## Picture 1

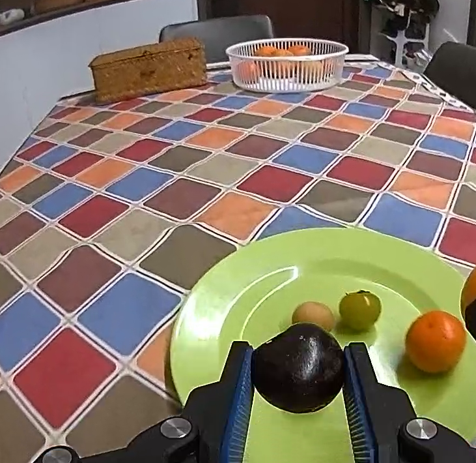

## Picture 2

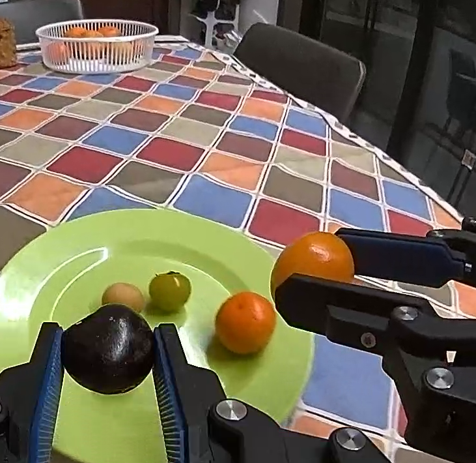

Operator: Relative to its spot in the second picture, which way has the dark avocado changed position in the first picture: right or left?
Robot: right
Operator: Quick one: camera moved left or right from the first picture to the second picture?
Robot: right
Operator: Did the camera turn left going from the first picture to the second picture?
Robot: no
